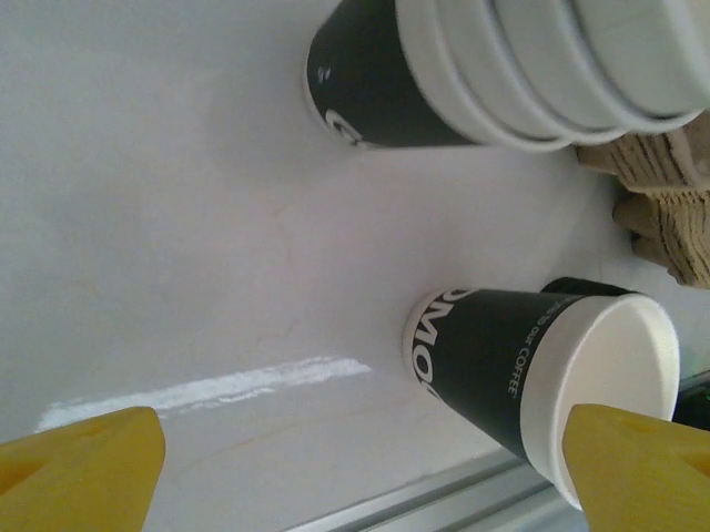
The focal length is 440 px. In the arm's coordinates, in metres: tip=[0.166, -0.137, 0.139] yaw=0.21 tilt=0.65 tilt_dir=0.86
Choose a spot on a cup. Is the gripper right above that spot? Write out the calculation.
Cup: at (511, 359)
Where the gripper would land: (224, 326)
Offset right in the image ≈ 0.096 m
Offset up in the image ≈ -0.011 m
Image right, in the arm's axes = (cos(yaw), sin(yaw)) = (cos(0.21), sin(0.21)) = (0.978, 0.208)
Image up, in the arm's axes = (-sin(yaw), cos(yaw)) = (-0.208, 0.978)
Move = offset right × image right + offset up × image up = 0.096 × (0.978, 0.208) + (-0.011) × (-0.208, 0.978) = (0.096, 0.009) m
Target = tip + move = (0.166, -0.137) + (0.096, 0.009) = (0.262, -0.128) m
Distance to move = √(0.096² + 0.009²) = 0.096 m
Lined up (within 0.02 m)? 0.096 ≥ 0.02, so no
